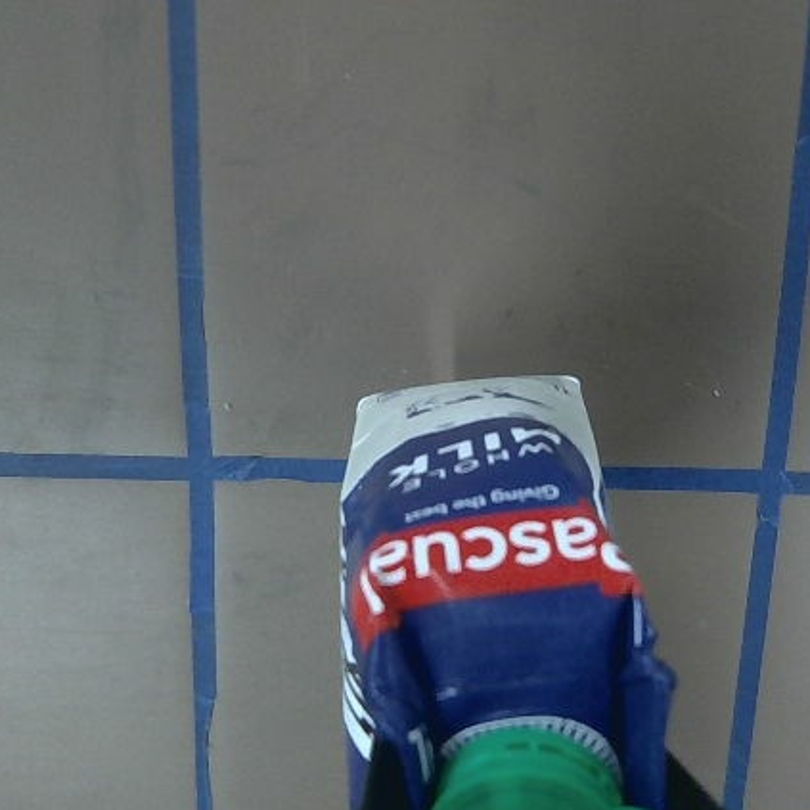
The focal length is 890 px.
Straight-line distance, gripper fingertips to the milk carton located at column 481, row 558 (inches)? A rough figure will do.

2in.

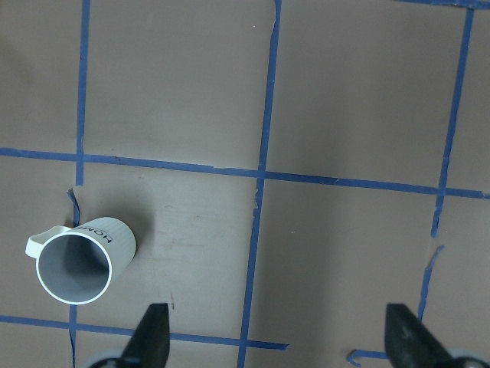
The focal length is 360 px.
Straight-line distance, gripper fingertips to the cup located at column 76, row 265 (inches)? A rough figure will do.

15in.

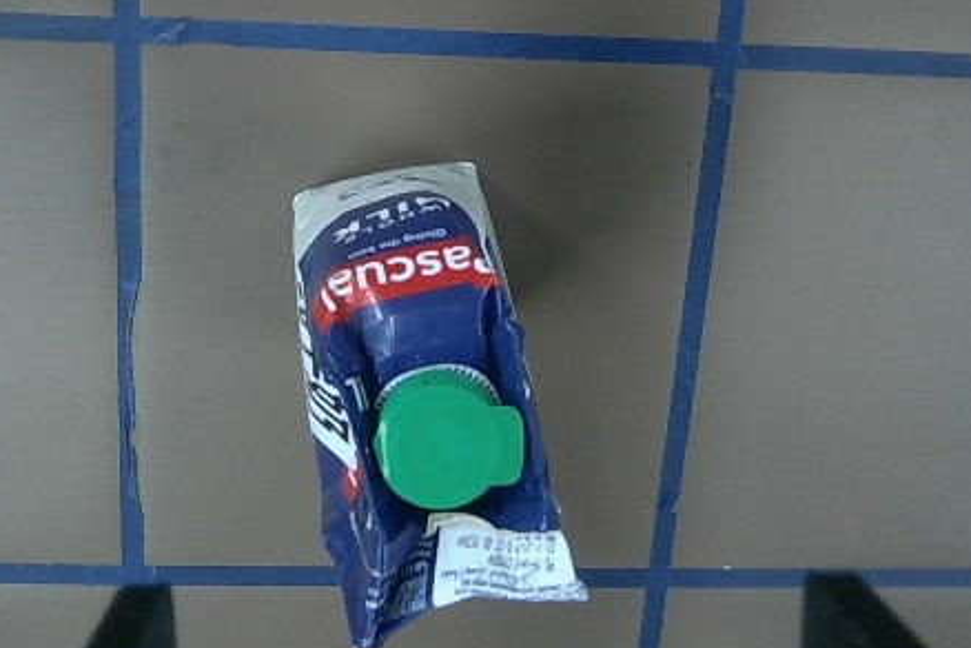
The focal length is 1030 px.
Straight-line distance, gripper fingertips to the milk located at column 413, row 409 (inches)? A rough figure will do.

3in.

